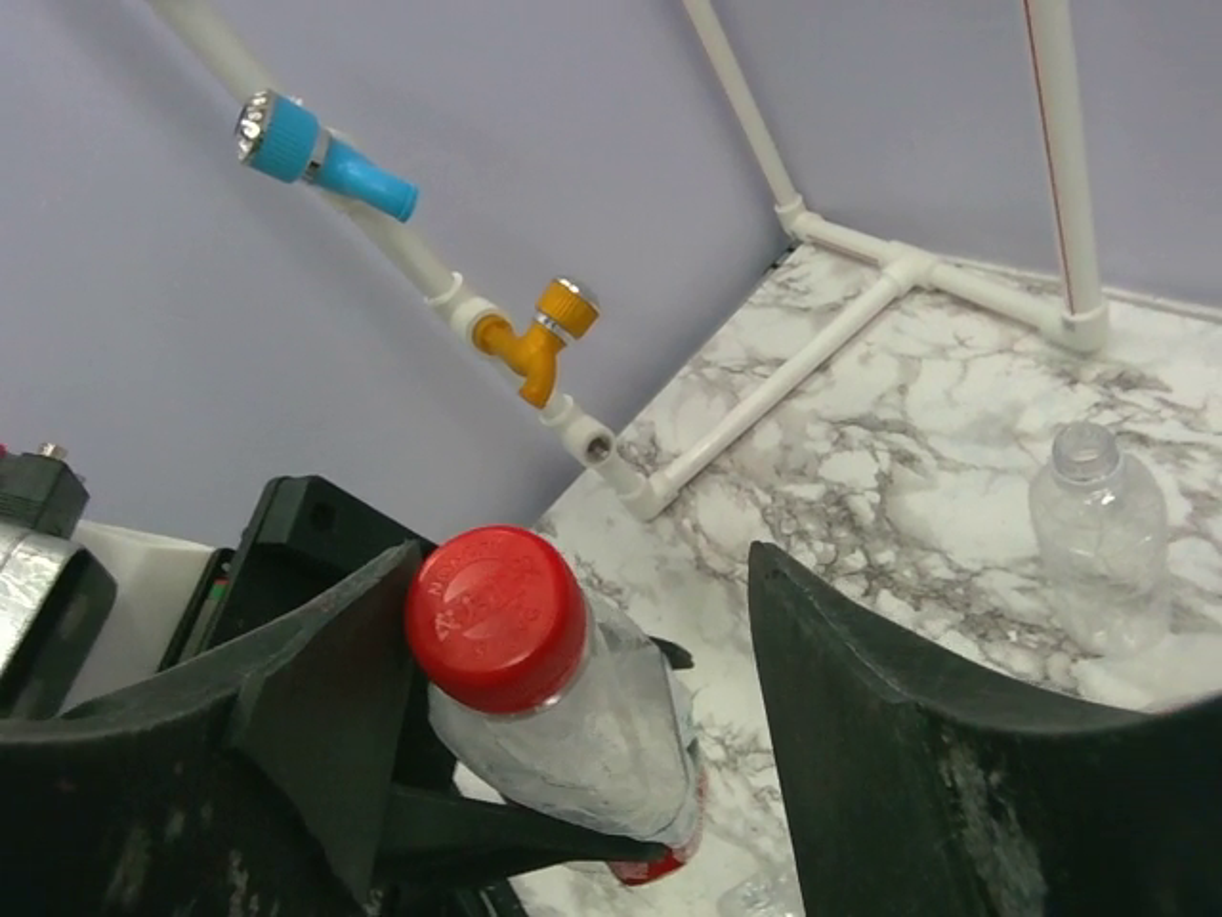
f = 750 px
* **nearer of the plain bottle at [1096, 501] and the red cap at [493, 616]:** The red cap.
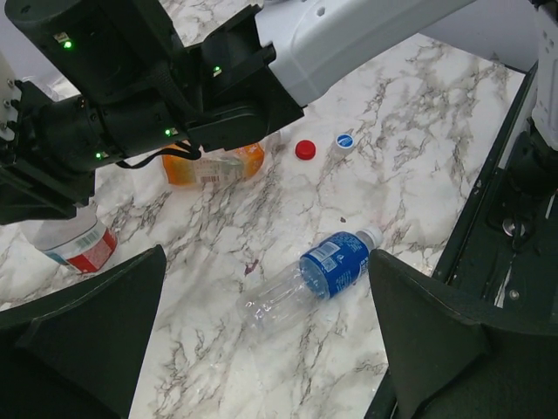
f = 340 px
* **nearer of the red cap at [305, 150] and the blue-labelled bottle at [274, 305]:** The blue-labelled bottle.
